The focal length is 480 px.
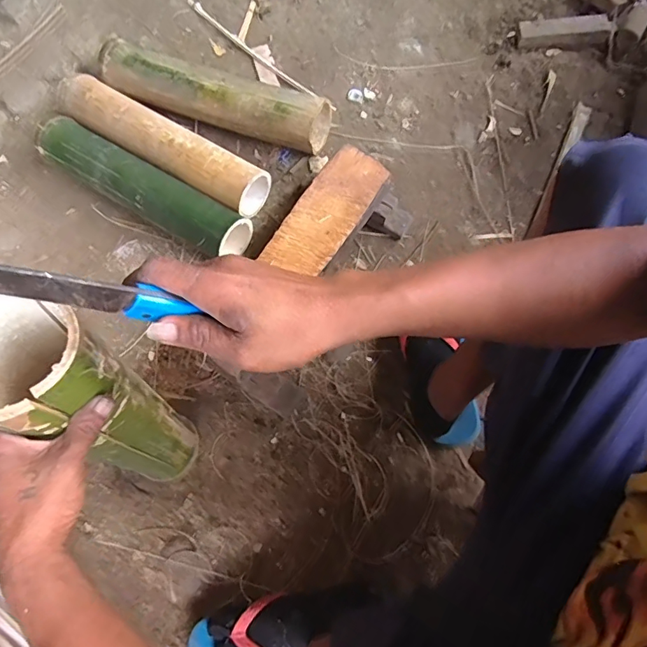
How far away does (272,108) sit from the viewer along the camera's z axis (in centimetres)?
88.7

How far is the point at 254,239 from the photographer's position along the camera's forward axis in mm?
906

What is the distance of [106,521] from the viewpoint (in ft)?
2.338

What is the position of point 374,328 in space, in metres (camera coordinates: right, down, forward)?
(0.033, 0.003, 0.309)

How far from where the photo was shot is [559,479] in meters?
0.406

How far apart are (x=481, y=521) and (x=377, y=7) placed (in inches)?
47.66

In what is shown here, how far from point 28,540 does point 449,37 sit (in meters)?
1.289

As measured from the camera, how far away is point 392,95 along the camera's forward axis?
1.036 meters

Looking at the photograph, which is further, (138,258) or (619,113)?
(619,113)

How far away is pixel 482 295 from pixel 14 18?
4.430 ft

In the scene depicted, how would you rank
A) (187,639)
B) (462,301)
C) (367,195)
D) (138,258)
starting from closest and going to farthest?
(462,301)
(187,639)
(367,195)
(138,258)

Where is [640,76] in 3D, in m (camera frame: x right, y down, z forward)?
(0.715, -0.557, 1.082)

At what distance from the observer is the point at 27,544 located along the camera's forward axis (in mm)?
311

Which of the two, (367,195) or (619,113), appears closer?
(367,195)

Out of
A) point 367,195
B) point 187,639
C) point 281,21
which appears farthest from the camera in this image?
point 281,21

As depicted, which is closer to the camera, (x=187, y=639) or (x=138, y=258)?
(x=187, y=639)

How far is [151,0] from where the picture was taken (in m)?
1.141

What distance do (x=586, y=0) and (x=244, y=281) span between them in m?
1.365

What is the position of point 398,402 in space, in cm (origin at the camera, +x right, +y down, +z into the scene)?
(12.4, 13.0, 78.9)

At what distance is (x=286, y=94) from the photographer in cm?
90.2

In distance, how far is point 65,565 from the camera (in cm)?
31.7

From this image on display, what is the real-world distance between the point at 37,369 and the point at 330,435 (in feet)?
1.468

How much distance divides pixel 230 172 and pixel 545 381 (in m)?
0.651
